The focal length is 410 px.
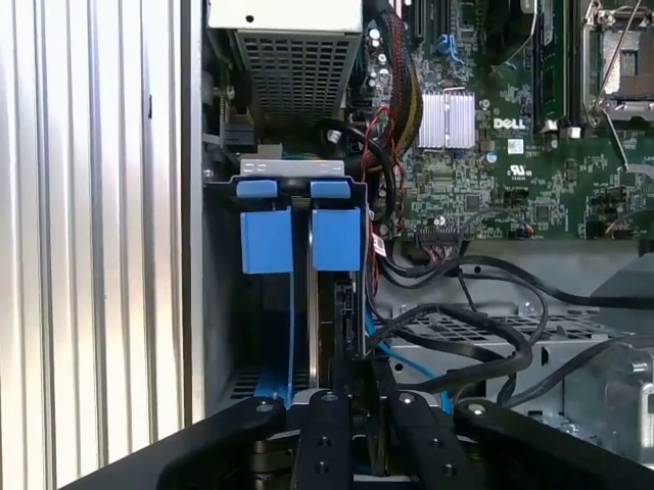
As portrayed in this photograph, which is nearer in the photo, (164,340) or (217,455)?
(217,455)

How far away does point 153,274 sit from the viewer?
1.032 ft

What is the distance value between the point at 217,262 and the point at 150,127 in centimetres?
18.7

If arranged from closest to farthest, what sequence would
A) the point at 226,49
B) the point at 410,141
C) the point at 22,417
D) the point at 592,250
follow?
1. the point at 226,49
2. the point at 410,141
3. the point at 22,417
4. the point at 592,250

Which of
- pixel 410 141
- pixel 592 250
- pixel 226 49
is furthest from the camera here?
pixel 592 250

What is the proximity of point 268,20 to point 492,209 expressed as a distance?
0.739 feet

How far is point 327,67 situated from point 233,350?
0.168 m

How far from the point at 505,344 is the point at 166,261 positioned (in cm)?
24.8

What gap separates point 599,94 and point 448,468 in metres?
0.349

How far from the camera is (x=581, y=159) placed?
0.324 metres

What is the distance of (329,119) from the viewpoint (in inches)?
9.99

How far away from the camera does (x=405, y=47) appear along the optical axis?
9.47 inches

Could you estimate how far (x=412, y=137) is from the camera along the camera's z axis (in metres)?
0.253

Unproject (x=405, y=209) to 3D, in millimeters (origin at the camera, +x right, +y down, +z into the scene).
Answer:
(61, -31, 312)

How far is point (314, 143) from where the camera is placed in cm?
30.2

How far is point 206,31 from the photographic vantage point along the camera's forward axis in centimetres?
16.2

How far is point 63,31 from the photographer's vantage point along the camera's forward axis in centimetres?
30.8

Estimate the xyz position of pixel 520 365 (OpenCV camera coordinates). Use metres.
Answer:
(0.092, 0.055, 0.191)

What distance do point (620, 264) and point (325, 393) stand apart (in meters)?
0.338

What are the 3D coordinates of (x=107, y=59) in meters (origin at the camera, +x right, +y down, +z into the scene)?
(-0.170, -0.149, 0.312)

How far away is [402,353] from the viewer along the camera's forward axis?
22.0 centimetres

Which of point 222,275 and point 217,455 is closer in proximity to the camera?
point 217,455
